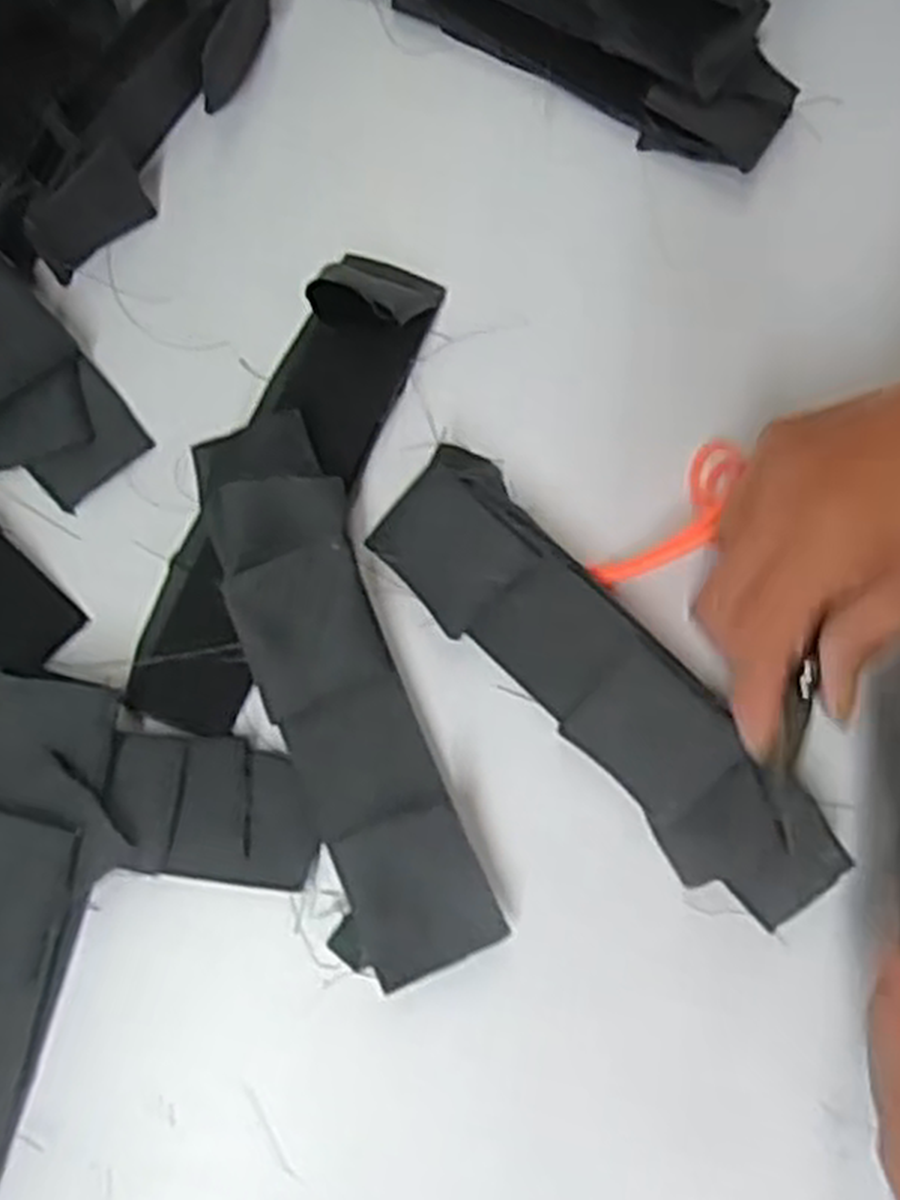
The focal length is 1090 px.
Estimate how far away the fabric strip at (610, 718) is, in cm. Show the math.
Edges: (410, 484), (813, 903)
Physical size ≈ 20.5 cm
Apparent size = sqrt((813 - 410)^2 + (903 - 484)^2) = 581 px
Distance = focal length * physical size / apparent size = 1090 * 20.5 / 581 = 38.5 cm
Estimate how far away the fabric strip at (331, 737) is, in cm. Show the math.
Edges: (228, 435), (430, 977)
Physical size ≈ 20.4 cm
Apparent size = sqrt((430 - 228)^2 + (977 - 435)^2) = 578 px
Distance = focal length * physical size / apparent size = 1090 * 20.4 / 578 = 38.5 cm
